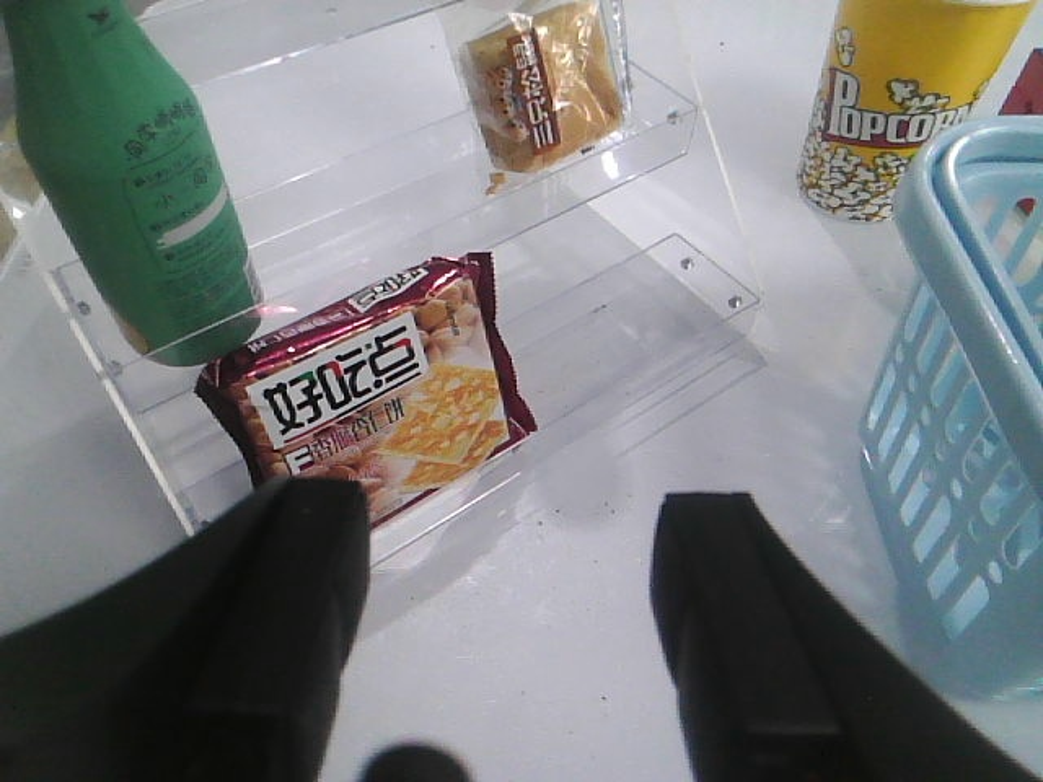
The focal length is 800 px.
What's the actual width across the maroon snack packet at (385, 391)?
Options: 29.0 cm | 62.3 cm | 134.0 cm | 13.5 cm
13.5 cm
